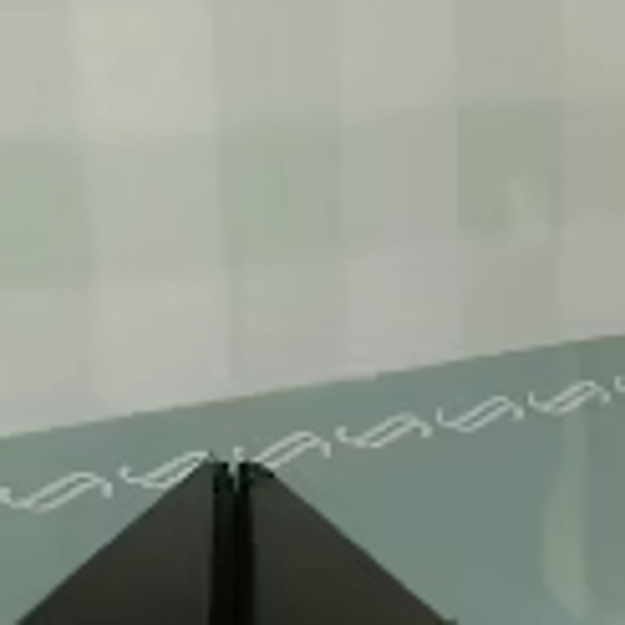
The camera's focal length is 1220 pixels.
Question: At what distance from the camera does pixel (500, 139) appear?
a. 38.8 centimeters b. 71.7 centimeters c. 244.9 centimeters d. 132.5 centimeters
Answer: a

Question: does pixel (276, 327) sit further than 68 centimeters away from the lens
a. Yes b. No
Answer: b

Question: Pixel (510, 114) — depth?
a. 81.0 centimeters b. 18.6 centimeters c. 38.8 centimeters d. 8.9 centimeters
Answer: c

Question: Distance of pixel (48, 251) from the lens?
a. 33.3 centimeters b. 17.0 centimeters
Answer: a

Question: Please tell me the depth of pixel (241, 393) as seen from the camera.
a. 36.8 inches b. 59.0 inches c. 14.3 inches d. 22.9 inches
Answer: c

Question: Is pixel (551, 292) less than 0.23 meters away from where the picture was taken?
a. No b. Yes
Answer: a

